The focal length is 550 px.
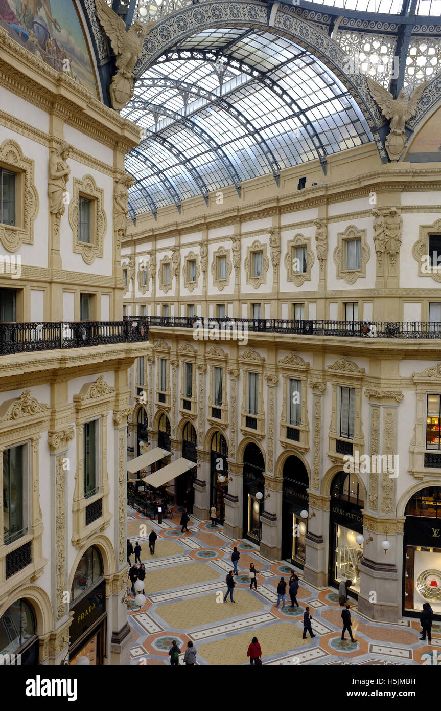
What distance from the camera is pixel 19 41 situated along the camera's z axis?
1259 cm

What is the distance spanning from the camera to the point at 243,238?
32094 mm

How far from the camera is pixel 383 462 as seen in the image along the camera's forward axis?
75.0 feet

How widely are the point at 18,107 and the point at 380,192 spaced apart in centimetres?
1571

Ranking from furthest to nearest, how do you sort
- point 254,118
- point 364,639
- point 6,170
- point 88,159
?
1. point 254,118
2. point 364,639
3. point 88,159
4. point 6,170

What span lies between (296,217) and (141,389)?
20160mm

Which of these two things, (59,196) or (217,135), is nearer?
(59,196)

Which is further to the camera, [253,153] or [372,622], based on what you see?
[253,153]

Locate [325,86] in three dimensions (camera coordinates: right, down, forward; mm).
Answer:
(4937, -12655, 25984)

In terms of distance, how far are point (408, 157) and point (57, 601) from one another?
69.7ft

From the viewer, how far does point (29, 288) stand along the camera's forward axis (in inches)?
522

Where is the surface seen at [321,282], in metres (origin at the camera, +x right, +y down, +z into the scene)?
(4.86, -3.52, 26.62)

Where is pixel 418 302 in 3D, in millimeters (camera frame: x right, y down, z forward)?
(8210, -2196, 22891)

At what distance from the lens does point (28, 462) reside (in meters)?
13.0

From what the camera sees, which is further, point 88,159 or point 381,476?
point 381,476

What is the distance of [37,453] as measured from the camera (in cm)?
1314

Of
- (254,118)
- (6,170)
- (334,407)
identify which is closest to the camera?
(6,170)

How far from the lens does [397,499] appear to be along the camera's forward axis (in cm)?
2272

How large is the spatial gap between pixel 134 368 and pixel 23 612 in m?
31.5

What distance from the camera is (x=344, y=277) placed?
25.4 m

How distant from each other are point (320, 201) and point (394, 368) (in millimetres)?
9084

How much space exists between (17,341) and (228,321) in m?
21.1

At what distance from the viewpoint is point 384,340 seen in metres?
22.2
